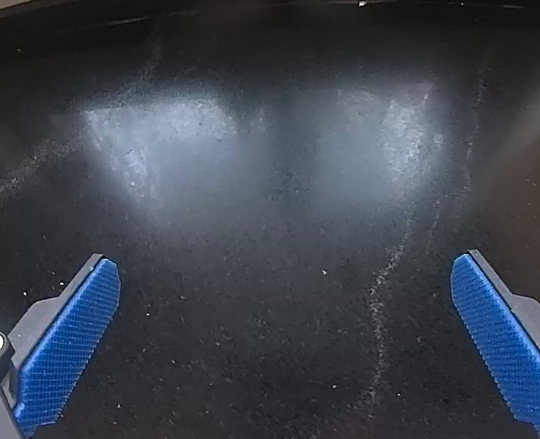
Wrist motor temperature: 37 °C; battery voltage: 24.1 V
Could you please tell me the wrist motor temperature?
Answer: The wrist motor temperature is 37 °C.
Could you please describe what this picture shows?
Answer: A gripper with two textured fingertips is held open over a dark, speckled surface with pale streaks and reflected light on it.
Find the depth of point 138,90.
Answer: 34.8 centimetres
How far off is the dark speckled countertop at 280,141 from whoever took this picture?
Answer: 32.3 centimetres
Where along the depth axis is point 287,194, counting from the camera?
Answer: 30.6 centimetres
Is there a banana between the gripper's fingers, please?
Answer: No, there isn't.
Camera-wise, point 58,208 or point 441,408, which is closer?
Answer: point 441,408
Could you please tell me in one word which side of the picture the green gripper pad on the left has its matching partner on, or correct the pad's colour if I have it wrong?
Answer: Blue
